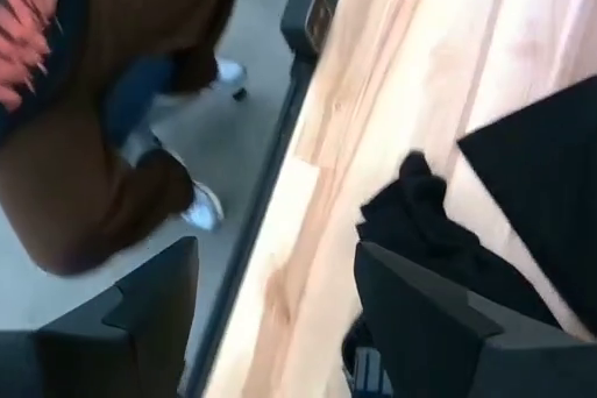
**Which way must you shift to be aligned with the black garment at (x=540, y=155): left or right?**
Right for the black garment at (x=540, y=155).

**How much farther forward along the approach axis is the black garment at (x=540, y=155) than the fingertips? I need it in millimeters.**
Around 163 mm to go.

